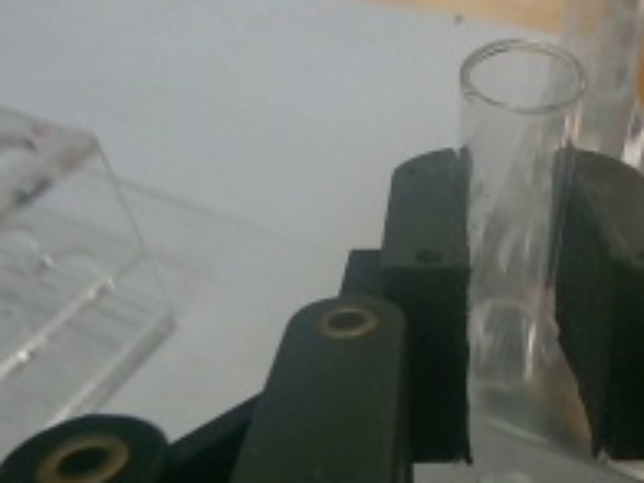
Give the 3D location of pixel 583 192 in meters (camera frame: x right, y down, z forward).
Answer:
(0.033, -0.006, 0.085)

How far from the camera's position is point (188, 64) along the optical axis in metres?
0.353

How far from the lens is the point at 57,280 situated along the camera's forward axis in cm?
21.5

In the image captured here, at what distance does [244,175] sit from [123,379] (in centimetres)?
9.4

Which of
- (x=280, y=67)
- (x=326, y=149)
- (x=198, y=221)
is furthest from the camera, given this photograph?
(x=280, y=67)

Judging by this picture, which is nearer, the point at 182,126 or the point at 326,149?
the point at 326,149

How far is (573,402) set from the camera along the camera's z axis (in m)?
0.103

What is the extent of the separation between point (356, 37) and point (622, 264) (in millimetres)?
300

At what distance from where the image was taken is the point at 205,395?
21.4 centimetres

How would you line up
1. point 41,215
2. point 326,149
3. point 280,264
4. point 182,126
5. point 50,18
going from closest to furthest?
point 41,215
point 280,264
point 326,149
point 182,126
point 50,18

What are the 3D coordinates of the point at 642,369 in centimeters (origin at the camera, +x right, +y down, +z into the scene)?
(3.6, 1.5, 7.5)

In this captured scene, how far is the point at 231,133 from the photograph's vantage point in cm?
30.7

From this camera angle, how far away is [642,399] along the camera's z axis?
0.251 feet

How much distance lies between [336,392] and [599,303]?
3.4 centimetres

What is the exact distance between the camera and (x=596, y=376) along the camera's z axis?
0.081m

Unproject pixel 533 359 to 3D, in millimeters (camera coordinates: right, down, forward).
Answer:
(30, 17, 98)

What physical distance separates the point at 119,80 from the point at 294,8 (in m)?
0.098

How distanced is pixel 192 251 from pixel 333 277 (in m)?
0.052

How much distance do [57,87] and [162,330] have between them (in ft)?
0.558

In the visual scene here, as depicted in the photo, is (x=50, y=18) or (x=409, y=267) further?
(x=50, y=18)

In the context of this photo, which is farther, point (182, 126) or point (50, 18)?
point (50, 18)

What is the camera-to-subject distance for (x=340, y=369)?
0.067 meters

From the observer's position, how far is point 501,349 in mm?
98
